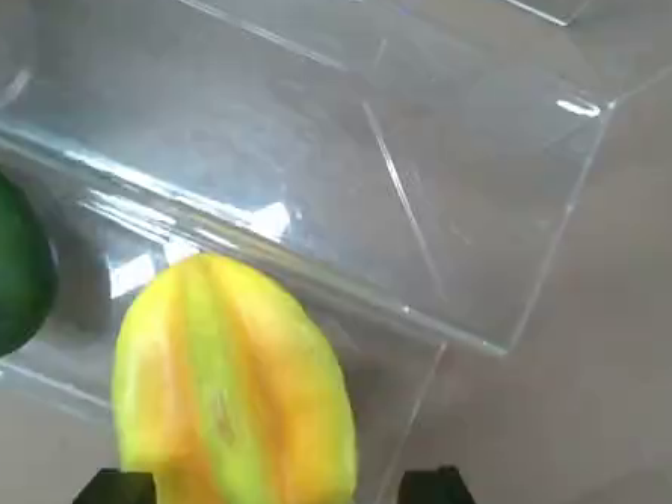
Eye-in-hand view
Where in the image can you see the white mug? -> no white mug visible
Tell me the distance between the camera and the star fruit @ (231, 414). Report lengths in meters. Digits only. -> 0.154
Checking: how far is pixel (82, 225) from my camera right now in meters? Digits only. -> 0.243
